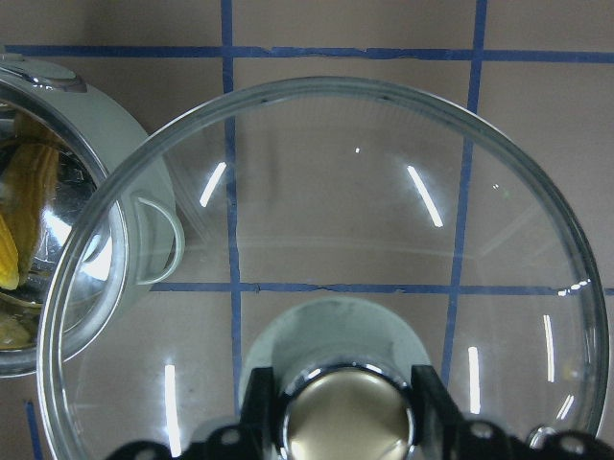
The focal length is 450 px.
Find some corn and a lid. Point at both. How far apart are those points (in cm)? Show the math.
Corn: at (10, 273), depth ≈ 38.1 cm
Lid: at (320, 187), depth ≈ 45.0 cm
Offset across the image ≈ 28.0 cm
Depth offset = 45.0 - 38.1 = 6.9 cm
Straight-line distance = sqrt(offset across the image^2 + depth offset^2) = sqrt(28.0^2 + 6.9^2) = 28.8 cm
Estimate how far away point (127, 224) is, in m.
0.33
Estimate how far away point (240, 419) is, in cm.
12.2
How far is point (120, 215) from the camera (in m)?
0.33
